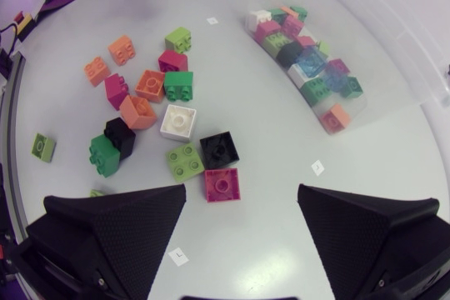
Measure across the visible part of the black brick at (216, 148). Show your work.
Actual span: about 3.4 cm
Opposite edges: (213, 135), (222, 167)
Span in the image = sqrt((222 - 213)^2 + (167 - 135)^2) = 33 px
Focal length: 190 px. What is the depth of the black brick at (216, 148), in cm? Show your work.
Depth = focal length * actual span / span in the image = 190 * 3.4 / 33 = 19.6 cm
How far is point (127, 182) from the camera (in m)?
0.175
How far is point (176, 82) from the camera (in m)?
0.188
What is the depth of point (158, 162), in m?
0.190
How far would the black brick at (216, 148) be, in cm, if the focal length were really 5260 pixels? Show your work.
Depth = focal length * actual span / span in the image = 5260 * 3.4 / 33 = 541.9 cm
